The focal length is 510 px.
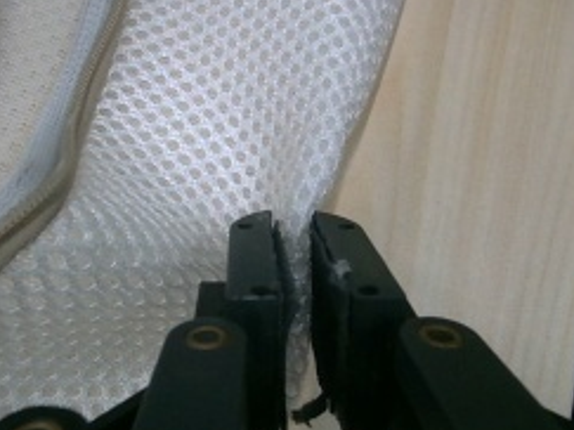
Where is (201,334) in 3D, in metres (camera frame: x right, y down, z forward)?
(-0.012, 0.016, 0.070)

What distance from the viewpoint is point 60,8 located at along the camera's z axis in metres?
0.107

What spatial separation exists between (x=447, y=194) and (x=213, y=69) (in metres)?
0.066

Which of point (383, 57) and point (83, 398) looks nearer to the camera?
point (83, 398)

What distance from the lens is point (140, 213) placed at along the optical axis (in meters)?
0.094

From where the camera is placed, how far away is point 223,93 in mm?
109

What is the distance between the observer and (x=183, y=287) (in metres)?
0.091

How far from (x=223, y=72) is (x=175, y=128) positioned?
18mm

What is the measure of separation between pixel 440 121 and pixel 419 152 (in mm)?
11

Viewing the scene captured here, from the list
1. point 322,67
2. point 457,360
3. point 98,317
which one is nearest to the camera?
point 457,360

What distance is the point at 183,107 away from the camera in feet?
0.345

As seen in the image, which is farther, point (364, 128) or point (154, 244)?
point (364, 128)

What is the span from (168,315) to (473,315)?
0.074m

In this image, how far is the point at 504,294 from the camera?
128 millimetres

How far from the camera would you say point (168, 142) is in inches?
3.97

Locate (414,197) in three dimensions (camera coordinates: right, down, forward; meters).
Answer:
(0.031, -0.004, 0.130)

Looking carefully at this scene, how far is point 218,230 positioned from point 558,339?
8.9 centimetres

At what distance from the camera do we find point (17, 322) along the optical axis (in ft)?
0.280

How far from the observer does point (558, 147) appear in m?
0.144

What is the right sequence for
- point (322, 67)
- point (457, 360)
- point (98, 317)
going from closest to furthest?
point (457, 360) → point (98, 317) → point (322, 67)

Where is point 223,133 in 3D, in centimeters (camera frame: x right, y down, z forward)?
(-1.3, -1.7, 10.5)

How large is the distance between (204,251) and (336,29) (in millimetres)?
60

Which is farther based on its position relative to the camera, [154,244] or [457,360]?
[154,244]
